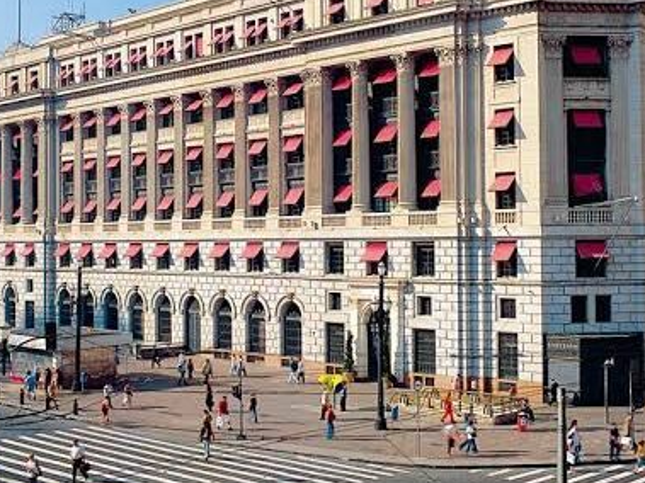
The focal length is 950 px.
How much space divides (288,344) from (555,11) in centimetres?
2920

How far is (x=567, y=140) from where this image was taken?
55.3 meters

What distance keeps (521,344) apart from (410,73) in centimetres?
1826

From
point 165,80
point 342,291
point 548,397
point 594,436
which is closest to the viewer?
point 594,436

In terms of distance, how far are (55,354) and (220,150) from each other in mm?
22402

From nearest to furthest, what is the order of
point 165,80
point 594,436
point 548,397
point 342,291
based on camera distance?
1. point 594,436
2. point 548,397
3. point 342,291
4. point 165,80

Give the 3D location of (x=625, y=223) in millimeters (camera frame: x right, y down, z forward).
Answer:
(17330, -1019, 54313)

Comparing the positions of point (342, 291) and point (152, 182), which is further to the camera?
point (152, 182)

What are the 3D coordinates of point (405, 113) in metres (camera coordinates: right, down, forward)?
(5.26, -8.10, 59.90)

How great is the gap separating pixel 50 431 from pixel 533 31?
34.3 m

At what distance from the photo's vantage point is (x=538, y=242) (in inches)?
2114

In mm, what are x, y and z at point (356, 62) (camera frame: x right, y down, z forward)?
(2221, -11719, 62027)

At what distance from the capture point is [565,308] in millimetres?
53678

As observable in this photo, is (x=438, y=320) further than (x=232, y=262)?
No

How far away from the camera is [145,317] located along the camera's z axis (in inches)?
3127

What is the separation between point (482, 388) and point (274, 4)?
107 feet

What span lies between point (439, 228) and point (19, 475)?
29071mm

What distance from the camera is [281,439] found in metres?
44.3

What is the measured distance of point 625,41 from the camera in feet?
181

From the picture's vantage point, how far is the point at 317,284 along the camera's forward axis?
211 ft

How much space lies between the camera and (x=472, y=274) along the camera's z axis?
2219 inches

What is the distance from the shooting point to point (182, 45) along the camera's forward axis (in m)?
77.6
